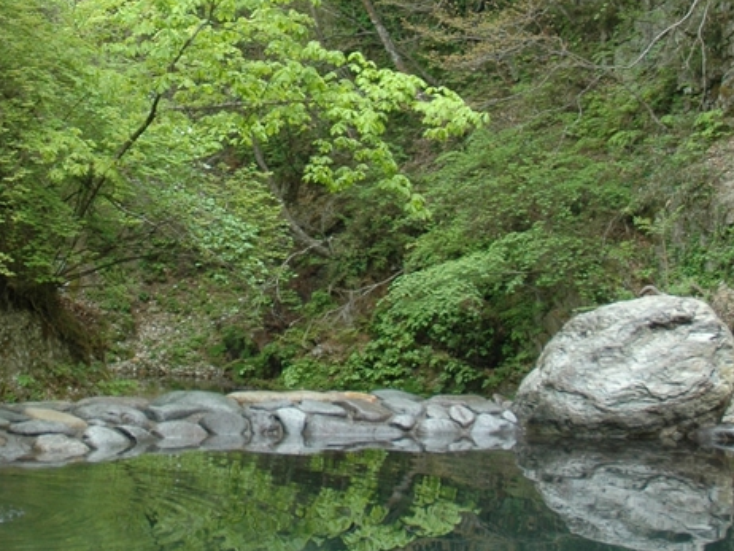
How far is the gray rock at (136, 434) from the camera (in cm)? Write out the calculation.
Edges: (115, 428), (157, 440)
Real size ≈ 39.4 cm
Size in pixels = √((157 - 115)² + (440 - 428)²) = 44 px
Focal length ≈ 980 px
Distance = focal length × real size / size in pixels = 980 × 39.4 / 44 = 877.5 cm
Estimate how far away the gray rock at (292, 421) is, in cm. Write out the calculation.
Edges: (275, 415), (306, 415)
Real size ≈ 31.1 cm
Size in pixels = 306 - 275 = 31 px
Distance = focal length × real size / size in pixels = 980 × 31.1 / 31 = 983.2 cm
